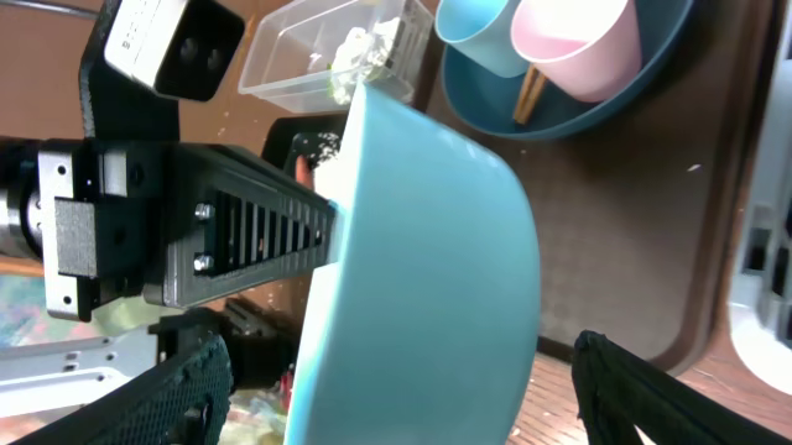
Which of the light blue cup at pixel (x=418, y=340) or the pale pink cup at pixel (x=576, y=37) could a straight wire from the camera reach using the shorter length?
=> the light blue cup
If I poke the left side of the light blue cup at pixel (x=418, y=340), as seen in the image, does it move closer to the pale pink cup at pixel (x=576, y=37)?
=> yes
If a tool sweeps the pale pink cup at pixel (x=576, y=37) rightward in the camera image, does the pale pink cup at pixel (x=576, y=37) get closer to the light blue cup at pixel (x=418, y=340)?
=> no
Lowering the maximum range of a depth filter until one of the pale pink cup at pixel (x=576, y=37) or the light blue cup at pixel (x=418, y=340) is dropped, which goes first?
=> the pale pink cup
